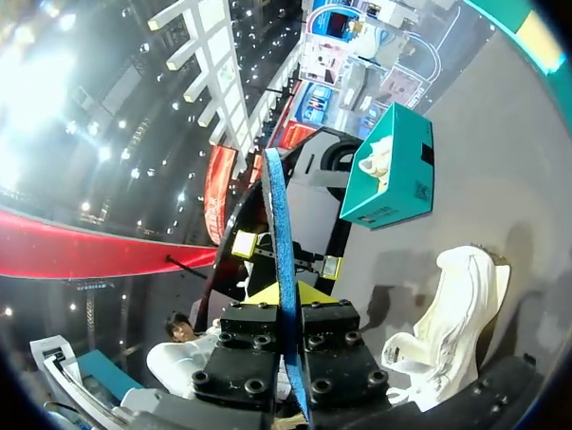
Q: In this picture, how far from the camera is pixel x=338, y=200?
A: 9.2 feet from the camera.
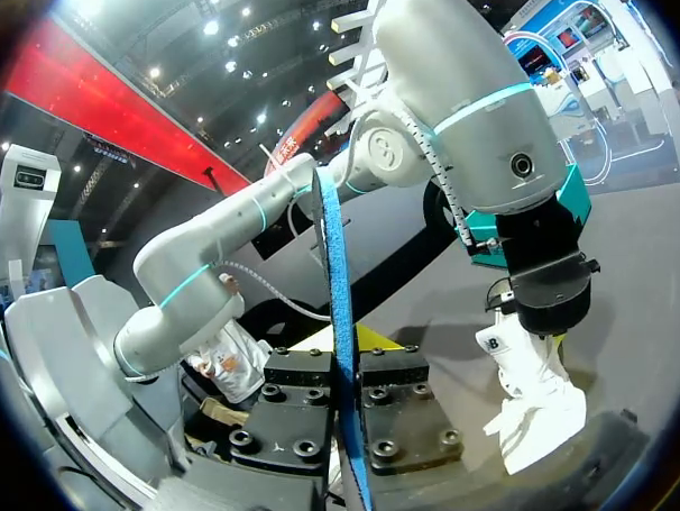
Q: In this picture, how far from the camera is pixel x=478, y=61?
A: 0.3 feet from the camera.
